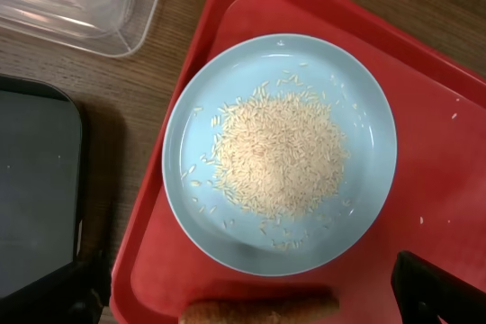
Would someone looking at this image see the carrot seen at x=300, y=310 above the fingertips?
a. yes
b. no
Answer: b
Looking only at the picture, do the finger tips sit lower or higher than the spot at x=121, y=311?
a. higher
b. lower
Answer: a
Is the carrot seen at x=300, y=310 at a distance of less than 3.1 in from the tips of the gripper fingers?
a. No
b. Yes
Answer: a
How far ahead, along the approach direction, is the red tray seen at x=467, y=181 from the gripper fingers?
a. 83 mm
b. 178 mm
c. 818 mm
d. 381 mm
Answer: b
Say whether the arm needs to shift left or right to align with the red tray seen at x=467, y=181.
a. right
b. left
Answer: a
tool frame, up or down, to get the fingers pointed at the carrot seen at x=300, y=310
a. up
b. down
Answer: b
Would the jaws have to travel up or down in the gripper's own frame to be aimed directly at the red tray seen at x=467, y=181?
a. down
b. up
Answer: a
